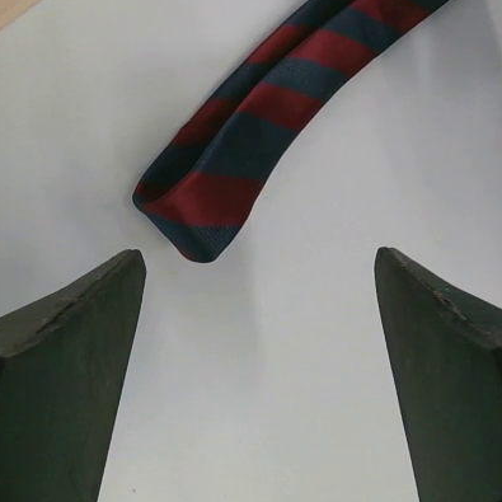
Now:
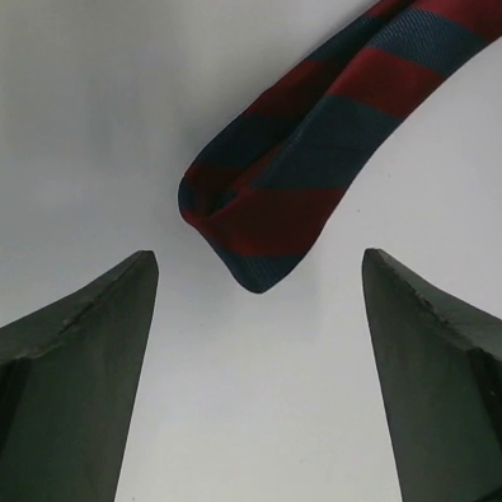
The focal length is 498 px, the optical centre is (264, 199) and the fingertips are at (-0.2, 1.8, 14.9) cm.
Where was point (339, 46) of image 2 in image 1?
[236, 86]
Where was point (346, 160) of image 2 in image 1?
[260, 160]
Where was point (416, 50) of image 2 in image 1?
[297, 84]
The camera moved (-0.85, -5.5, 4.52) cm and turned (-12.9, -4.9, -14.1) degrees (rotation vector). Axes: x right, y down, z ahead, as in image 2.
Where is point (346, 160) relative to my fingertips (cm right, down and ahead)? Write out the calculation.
Same point in image 1: (260, 160)
Lens distortion: small
With the camera's turn undone = (260, 160) rotated by (12.9, 4.9, 14.1) degrees = (328, 49)
Parallax in y = 49 - 160 = -111 px
Pixels from centre = 49 - 199 = -150 px
Depth = (focal length · move down - pixels from centre · move ahead) / parallax = (498 · (-5.5) - (-150) · 4.52) / (-111) = (-2739 - (-678)) / (-111) = -2061 / (-111) = 18.6 cm
Right of the camera = (x - centre x) · depth / focal length = (346 - 264) · 18.6 / 498 = 3.1 cm
Down from the camera = (y - centre y) · depth / focal length = (160 - 199) · 18.6 / 498 = -1.5 cm
Offset = (right, down, depth) - fingertips = (3.1, -1.5, 18.6) - (-0.2, 1.8, 14.9) = (3.3, -3.3, 3.7) cm
Between the fingers? no
